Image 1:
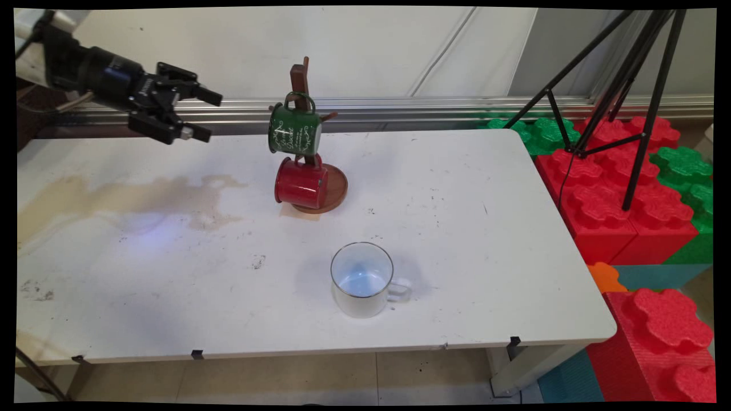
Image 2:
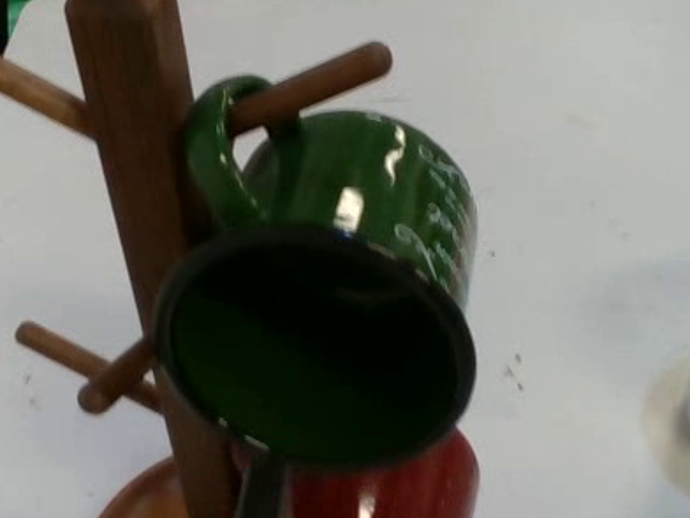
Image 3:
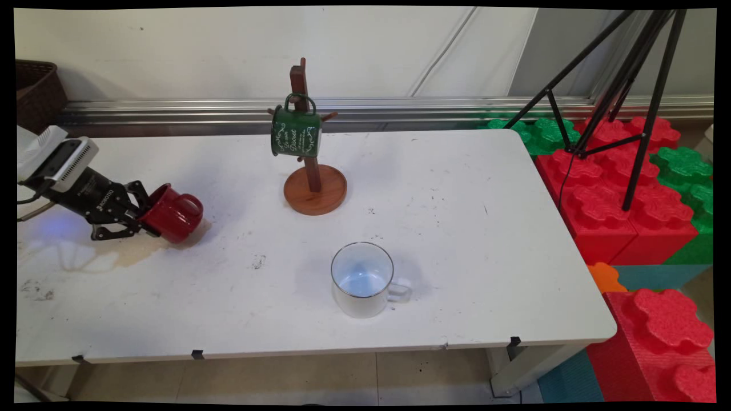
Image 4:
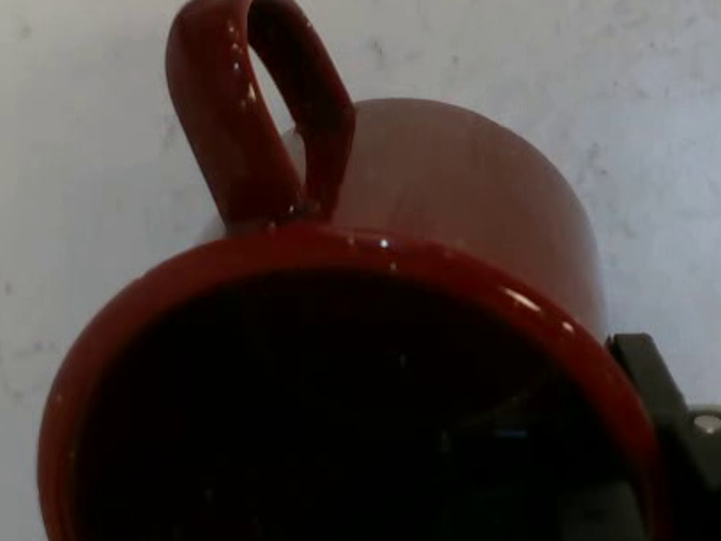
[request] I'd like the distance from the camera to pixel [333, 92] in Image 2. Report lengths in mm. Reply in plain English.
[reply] The camera is separated from pixel [333, 92] in Image 2 by 269 millimeters.
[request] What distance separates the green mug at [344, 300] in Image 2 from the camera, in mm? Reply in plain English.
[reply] The green mug at [344, 300] in Image 2 sits 361 millimeters from the camera.
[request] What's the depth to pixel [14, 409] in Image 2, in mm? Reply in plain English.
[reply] From the lens, pixel [14, 409] in Image 2 is about 575 millimeters away.
